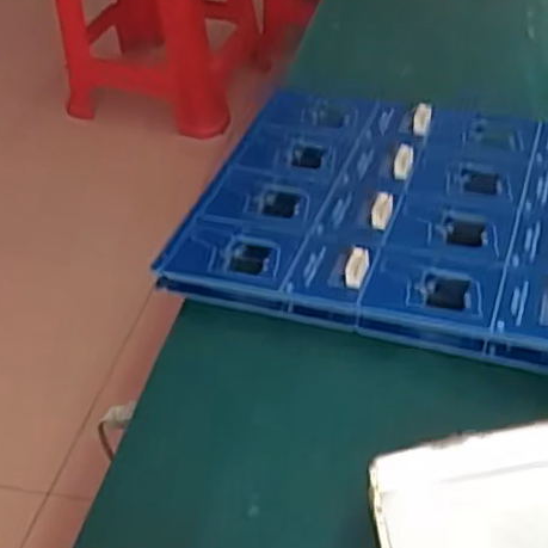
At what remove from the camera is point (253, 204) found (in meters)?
0.39

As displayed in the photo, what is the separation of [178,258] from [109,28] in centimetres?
218.7

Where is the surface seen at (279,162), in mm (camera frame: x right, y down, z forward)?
(4, -57, 407)

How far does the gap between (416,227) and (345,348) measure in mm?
68

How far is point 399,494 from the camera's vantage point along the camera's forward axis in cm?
26.7

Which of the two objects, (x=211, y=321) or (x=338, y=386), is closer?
(x=338, y=386)

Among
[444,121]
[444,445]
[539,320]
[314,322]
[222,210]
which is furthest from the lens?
[444,121]

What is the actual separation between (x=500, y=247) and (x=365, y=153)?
3.91 inches

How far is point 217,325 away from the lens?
0.35 meters

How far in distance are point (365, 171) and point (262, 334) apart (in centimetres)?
10.6

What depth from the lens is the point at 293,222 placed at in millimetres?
368

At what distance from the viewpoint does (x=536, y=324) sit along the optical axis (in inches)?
12.04

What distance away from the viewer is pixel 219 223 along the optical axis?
14.75 inches

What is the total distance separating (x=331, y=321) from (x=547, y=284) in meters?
0.09

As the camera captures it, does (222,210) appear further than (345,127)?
No

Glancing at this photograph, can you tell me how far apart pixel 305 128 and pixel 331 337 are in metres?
0.14

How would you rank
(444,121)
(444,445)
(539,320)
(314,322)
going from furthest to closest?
(444,121), (314,322), (539,320), (444,445)

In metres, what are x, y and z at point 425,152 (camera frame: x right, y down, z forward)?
(0.079, -0.063, 0.400)

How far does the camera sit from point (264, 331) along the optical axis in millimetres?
347

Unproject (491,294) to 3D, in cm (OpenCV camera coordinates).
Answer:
(9.1, 0.8, 31.9)

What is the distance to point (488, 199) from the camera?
14.28 inches

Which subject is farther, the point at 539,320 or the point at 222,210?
the point at 222,210

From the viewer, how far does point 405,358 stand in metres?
0.33
